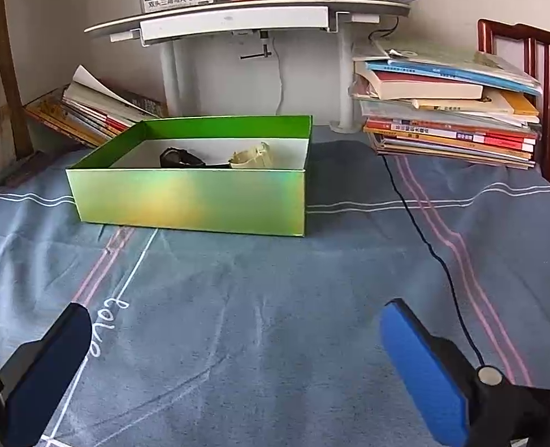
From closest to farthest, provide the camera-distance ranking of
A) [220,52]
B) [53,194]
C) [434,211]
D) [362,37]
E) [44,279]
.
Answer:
[44,279]
[434,211]
[53,194]
[362,37]
[220,52]

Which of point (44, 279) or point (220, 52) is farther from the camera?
point (220, 52)

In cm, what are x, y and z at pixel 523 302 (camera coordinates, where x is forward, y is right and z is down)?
(24.9, 22.5, 7.3)

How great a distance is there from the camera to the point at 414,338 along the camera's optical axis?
9.0cm

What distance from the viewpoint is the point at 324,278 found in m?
0.301

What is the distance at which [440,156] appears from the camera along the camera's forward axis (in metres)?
0.503

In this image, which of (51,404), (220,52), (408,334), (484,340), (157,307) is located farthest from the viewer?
(220,52)

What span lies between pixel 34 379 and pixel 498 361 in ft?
0.892

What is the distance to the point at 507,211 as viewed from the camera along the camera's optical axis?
368mm

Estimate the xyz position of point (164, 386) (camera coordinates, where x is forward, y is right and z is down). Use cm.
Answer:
(20.6, -7.1, 11.0)

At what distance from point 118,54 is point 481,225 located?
0.757 meters

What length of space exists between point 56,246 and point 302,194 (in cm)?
28.2

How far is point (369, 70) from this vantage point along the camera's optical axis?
0.478 meters

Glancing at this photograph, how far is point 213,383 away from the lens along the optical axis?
210mm

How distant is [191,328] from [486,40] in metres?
0.787

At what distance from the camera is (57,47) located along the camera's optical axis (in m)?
0.623

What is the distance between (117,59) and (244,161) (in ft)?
1.453

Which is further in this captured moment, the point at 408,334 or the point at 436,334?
the point at 436,334

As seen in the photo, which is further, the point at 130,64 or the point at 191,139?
the point at 130,64

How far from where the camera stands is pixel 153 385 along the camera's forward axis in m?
0.206

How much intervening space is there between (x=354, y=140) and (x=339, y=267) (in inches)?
12.65

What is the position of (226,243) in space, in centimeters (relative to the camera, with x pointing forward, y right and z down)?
(34.9, -4.8, 2.1)

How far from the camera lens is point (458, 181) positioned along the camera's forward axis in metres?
0.438
